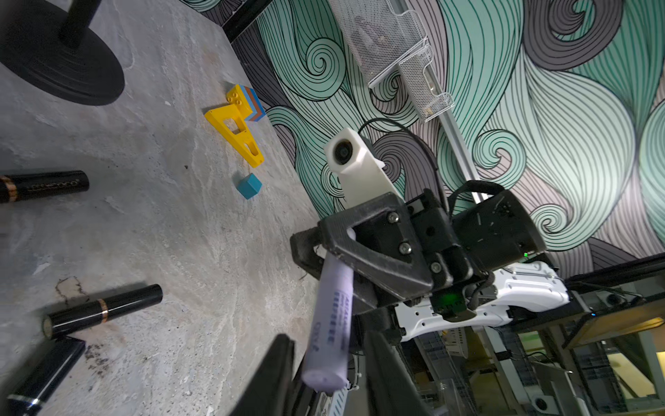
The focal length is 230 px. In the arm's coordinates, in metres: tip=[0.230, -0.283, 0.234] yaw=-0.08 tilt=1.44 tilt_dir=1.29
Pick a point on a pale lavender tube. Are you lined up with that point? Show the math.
Pale lavender tube: at (333, 309)
Where the gripper would land if lowered straight down: (328, 344)
Error right in the picture ≈ -0.007 m (as if seen from straight overhead; perspective puts the point's pixel right of the landing spot)
Error up in the picture ≈ 0.008 m
Picture right, in the arm's axes = (cos(yaw), sin(yaw)) = (cos(-0.08), sin(-0.08)) = (0.997, -0.080)
Picture up, in the arm's axes = (-sin(yaw), cos(yaw)) = (0.080, 0.997)
Move = error right × picture right + error up × picture up = -0.007 × (0.997, -0.080) + 0.008 × (0.080, 0.997) = (-0.006, 0.009) m
Target = tip + move = (0.230, -0.283) + (-0.006, 0.009) = (0.224, -0.274) m
Distance to move = √((-0.006)² + 0.009²) = 0.011 m
Lined up (within 0.02 m)? 0.011 < 0.02, so yes
